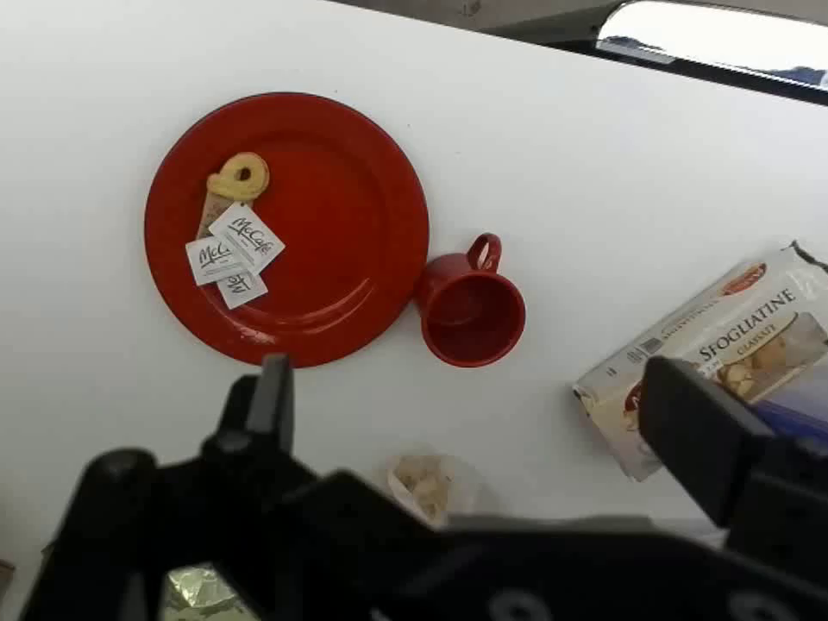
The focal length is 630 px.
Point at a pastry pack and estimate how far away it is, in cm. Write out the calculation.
Position in the image: (732, 346)
Opposite edges: (687, 302), (754, 400)
Apparent span = sqrt((754 - 687)**2 + (400 - 302)**2) = 119 px
Actual span ~ 11.3 cm
Distance from the camera = focal length * actual span / apparent span = 630 * 11.3 / 119 = 59.8 cm
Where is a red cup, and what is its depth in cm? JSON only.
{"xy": [474, 319], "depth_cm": 63.2}
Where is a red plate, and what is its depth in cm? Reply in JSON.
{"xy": [335, 216], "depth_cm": 59.8}
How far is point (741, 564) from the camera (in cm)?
7.9
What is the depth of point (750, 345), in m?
0.573
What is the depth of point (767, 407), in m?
0.682
